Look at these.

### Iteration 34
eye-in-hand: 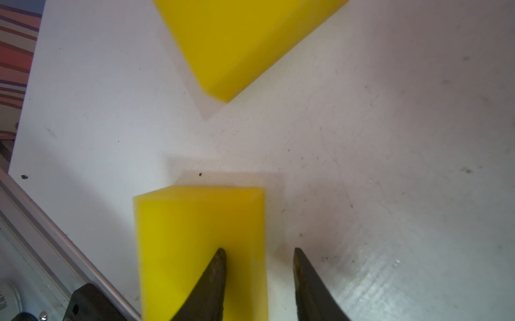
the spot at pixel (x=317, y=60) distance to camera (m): 0.098
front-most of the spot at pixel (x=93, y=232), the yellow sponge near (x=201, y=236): yellow sponge near (x=201, y=236)
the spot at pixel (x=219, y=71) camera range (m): 0.088
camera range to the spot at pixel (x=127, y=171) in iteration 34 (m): 0.141
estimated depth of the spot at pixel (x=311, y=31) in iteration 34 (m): 0.096

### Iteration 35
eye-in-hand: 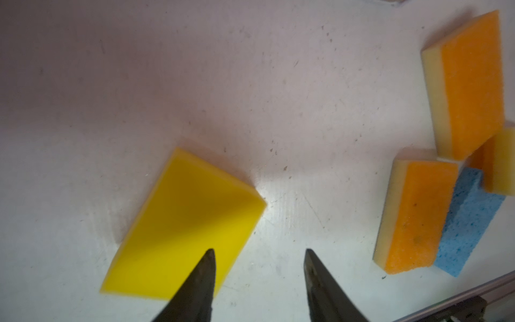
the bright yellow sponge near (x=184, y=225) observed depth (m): 0.113
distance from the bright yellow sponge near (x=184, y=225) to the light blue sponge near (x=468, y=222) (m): 0.329

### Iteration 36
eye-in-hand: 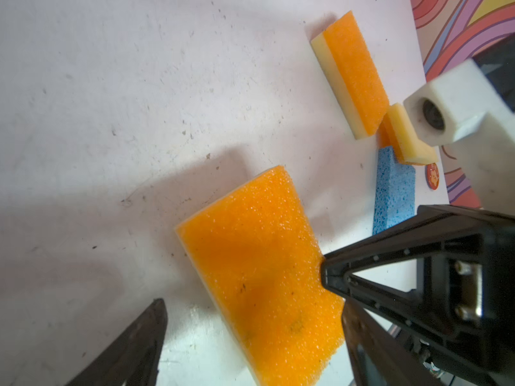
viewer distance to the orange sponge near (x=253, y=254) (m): 0.112
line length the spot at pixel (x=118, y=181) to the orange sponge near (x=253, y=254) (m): 0.079
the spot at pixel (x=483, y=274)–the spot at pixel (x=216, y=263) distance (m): 0.122

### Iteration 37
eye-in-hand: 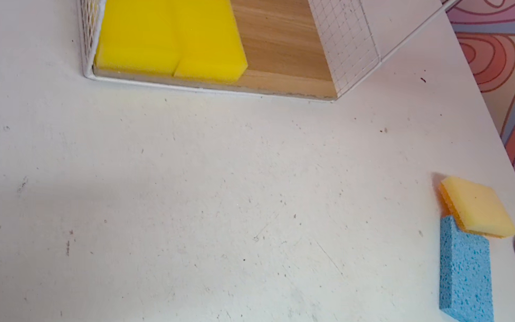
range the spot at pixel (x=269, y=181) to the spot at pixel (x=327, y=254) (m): 0.093
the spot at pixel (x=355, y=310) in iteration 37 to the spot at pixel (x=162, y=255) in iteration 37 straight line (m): 0.208
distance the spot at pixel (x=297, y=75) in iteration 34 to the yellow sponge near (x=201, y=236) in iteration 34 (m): 0.095

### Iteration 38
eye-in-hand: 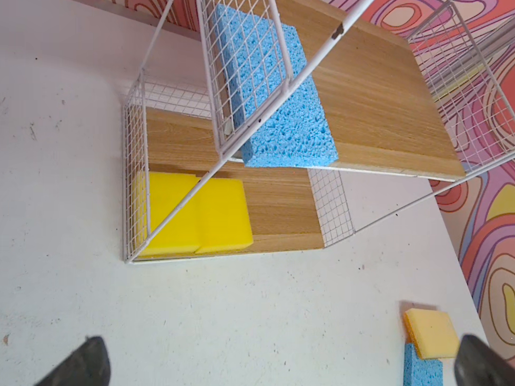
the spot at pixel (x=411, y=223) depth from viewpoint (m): 0.736
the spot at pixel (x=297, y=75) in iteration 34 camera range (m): 0.101
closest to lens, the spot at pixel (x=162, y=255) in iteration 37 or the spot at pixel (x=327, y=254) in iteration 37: spot at pixel (x=162, y=255) in iteration 37
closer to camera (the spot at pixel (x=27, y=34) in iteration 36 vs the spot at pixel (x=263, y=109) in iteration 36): spot at pixel (x=27, y=34) in iteration 36
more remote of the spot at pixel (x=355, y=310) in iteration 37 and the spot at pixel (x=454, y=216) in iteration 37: spot at pixel (x=454, y=216) in iteration 37
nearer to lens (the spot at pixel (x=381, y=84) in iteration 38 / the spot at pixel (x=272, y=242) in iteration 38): spot at pixel (x=381, y=84) in iteration 38
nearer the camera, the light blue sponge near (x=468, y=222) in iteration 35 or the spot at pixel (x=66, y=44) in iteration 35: spot at pixel (x=66, y=44) in iteration 35
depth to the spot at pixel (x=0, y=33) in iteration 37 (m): 0.282
